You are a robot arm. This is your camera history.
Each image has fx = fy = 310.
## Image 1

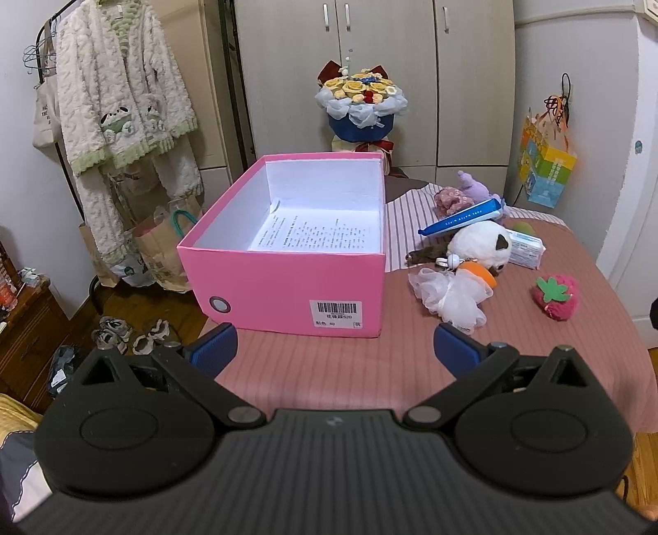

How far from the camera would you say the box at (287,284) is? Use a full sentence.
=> The z-distance from the camera to the box at (287,284) is 0.283 meters.
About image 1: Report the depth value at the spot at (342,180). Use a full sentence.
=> Measured from the camera, the spot at (342,180) is 0.512 meters away.
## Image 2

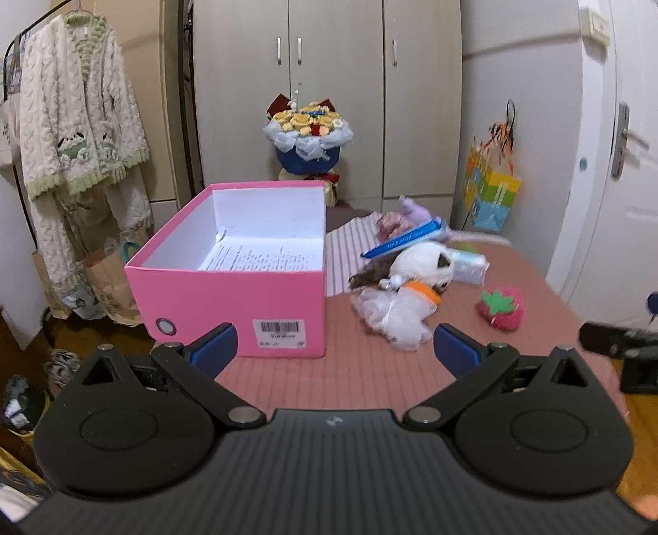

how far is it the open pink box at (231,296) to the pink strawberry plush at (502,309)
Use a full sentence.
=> The distance of the open pink box at (231,296) from the pink strawberry plush at (502,309) is about 0.308 meters.
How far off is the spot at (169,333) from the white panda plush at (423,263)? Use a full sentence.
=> A string stretched from the white panda plush at (423,263) to the spot at (169,333) would measure 0.316 meters.
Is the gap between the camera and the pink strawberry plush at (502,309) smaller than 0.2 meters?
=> Nope
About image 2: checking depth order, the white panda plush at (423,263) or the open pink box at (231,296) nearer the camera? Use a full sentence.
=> For the white panda plush at (423,263) versus the open pink box at (231,296), closer to the camera is the open pink box.
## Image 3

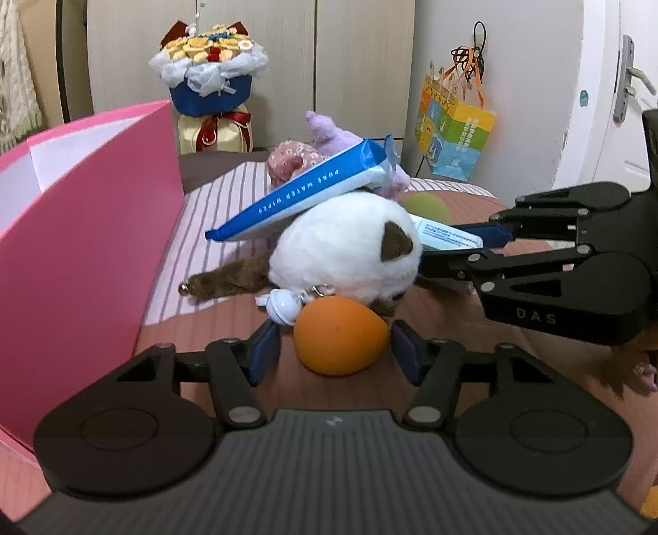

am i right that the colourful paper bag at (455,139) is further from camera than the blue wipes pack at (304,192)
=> Yep
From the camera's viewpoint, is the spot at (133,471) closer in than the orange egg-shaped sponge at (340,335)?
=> Yep
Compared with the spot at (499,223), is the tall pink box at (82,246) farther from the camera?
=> Nope
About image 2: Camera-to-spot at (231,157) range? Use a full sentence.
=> Measured from the camera, the spot at (231,157) is 1.061 meters away.
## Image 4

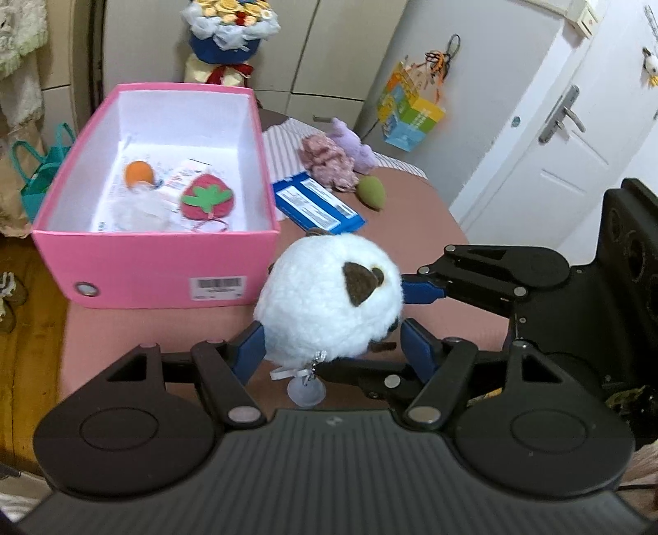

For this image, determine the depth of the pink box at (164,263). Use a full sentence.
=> Measured from the camera, the pink box at (164,263) is 0.212 meters away.
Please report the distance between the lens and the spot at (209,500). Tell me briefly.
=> The scene depth at the spot at (209,500) is 0.035 meters.
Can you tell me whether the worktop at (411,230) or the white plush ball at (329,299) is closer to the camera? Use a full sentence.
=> Measured from the camera, the closer of the worktop at (411,230) and the white plush ball at (329,299) is the white plush ball.
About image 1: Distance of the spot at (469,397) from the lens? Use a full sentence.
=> The spot at (469,397) has a depth from the camera of 0.064 meters.
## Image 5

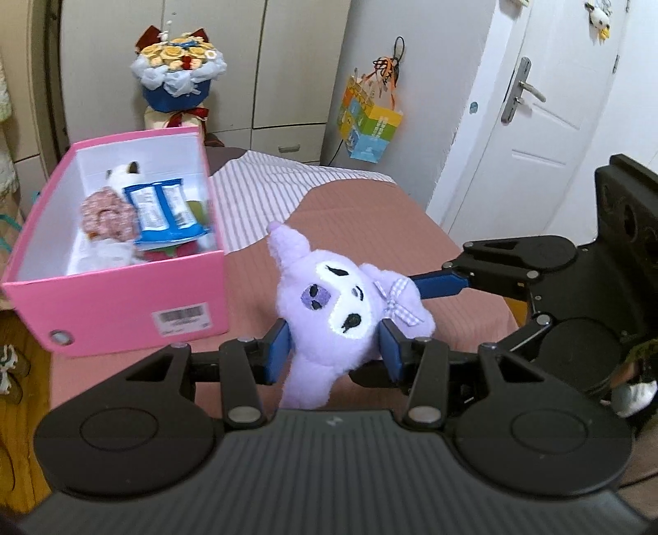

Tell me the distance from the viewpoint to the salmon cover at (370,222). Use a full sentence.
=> The salmon cover at (370,222) has a depth from the camera of 0.483 meters.
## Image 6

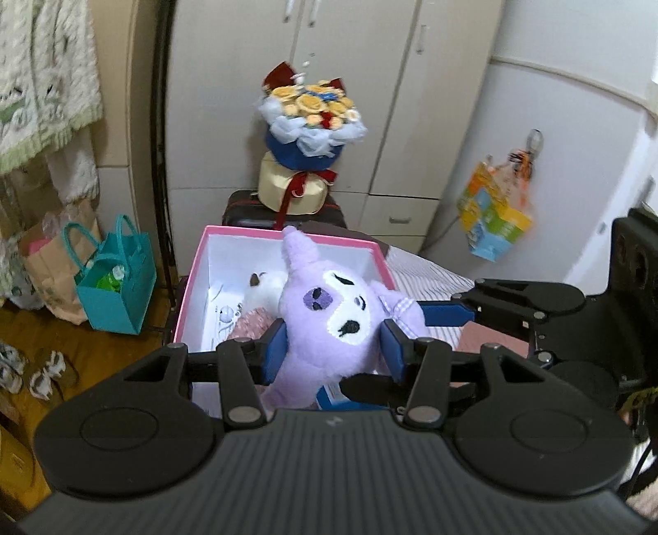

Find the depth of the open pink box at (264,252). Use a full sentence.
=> Relative to the camera, the open pink box at (264,252) sits at a depth of 0.355 meters.
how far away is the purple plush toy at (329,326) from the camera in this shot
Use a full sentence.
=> The range from the camera to the purple plush toy at (329,326) is 0.140 meters.
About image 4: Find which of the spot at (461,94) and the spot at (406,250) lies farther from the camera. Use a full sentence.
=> Given the spot at (461,94) and the spot at (406,250), the farther one from the lens is the spot at (461,94).
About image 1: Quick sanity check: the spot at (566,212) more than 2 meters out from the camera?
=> Nope
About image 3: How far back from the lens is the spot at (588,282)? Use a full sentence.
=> From the look of it, the spot at (588,282) is 0.097 meters from the camera.
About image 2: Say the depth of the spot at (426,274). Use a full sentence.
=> The distance between the lens and the spot at (426,274) is 0.378 meters.
